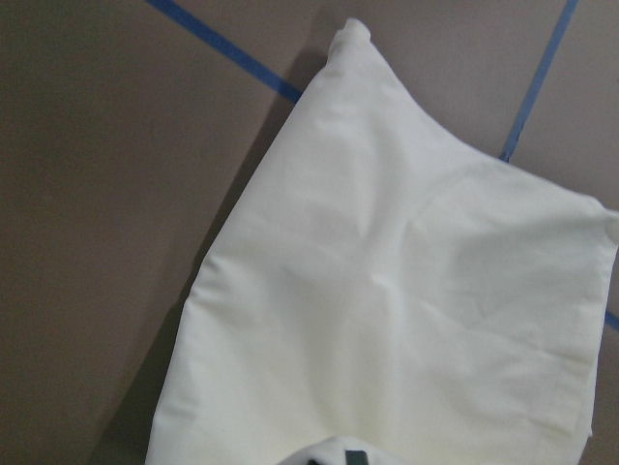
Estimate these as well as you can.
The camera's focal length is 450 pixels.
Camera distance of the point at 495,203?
33.4 centimeters
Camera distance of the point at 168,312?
27.6 centimeters
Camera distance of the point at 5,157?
25.7 centimeters
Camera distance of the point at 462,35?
35.2 centimeters
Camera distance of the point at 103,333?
26.5 centimeters
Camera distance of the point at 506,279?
33.8 centimeters
